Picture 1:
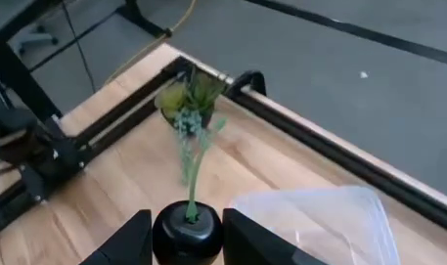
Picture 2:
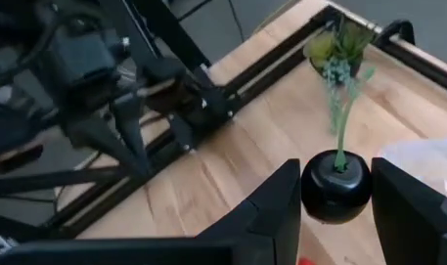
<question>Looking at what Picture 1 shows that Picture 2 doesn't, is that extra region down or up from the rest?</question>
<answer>up</answer>
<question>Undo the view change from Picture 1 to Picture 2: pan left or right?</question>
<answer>right</answer>
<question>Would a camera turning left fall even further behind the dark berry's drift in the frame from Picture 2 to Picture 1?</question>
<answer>no</answer>
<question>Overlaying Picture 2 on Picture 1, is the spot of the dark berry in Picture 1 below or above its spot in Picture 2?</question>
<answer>below</answer>
